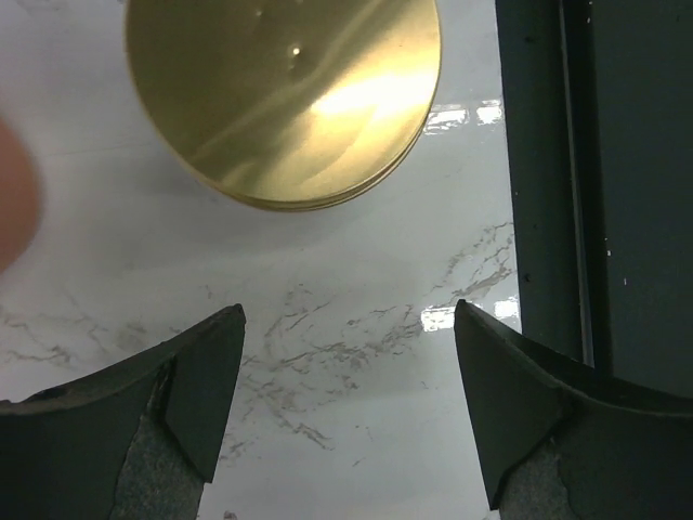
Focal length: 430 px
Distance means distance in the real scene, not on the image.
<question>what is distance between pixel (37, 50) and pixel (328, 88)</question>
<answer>14 centimetres</answer>
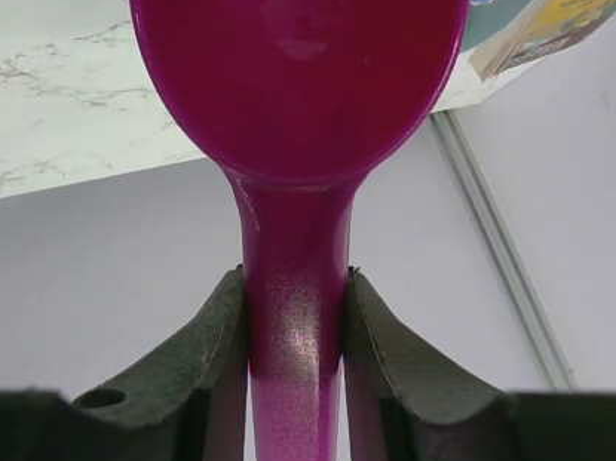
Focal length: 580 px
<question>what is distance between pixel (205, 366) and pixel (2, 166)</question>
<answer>40 centimetres</answer>
